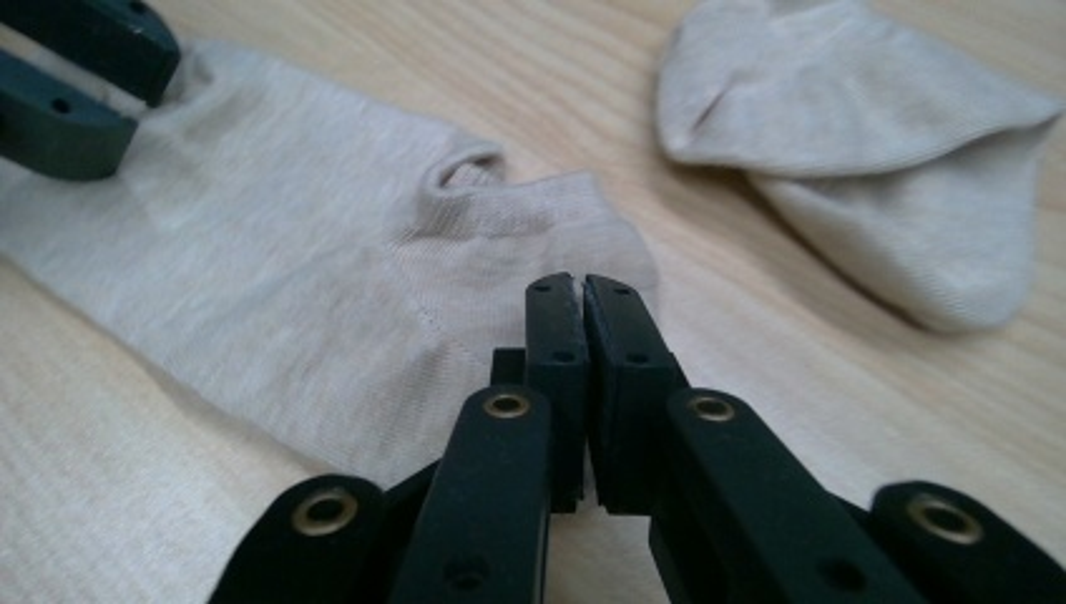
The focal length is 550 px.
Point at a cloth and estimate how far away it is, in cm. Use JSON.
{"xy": [883, 137], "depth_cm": 13.0}
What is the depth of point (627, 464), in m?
0.074
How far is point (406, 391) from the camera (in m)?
0.091
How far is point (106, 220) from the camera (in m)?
0.124
